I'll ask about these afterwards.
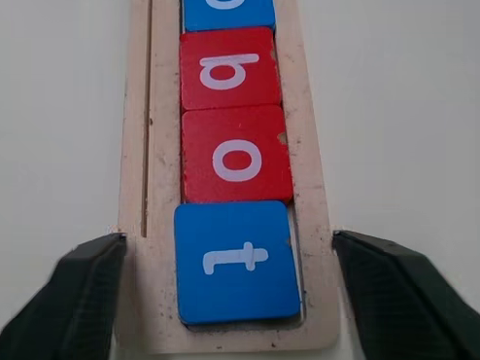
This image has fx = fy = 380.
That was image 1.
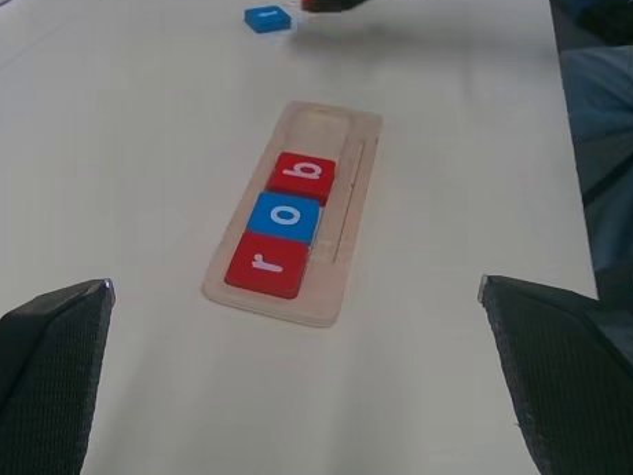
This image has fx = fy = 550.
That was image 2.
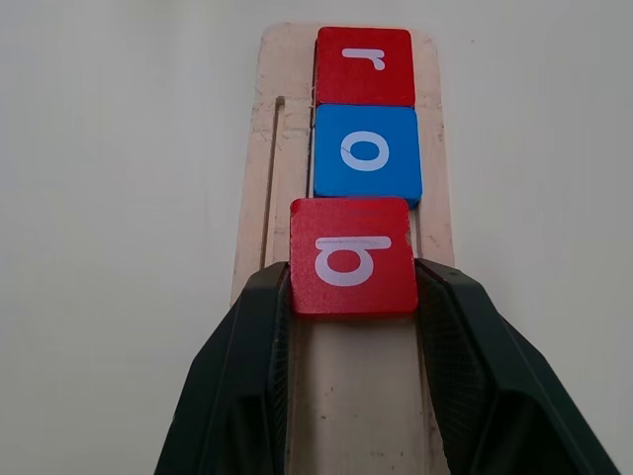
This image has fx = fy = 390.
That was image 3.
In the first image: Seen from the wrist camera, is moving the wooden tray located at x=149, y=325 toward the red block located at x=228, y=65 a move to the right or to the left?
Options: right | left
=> right
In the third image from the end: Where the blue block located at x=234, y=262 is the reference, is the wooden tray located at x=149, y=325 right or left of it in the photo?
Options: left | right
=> left
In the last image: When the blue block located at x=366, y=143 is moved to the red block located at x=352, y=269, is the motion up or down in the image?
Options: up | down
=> down
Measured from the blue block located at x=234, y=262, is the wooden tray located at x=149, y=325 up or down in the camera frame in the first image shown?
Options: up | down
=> down
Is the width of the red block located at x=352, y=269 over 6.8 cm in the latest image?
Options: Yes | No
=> No
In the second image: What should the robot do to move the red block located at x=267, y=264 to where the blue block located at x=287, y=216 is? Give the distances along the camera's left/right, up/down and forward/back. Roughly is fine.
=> Right 1 cm, then up 2 cm, then forward 2 cm.
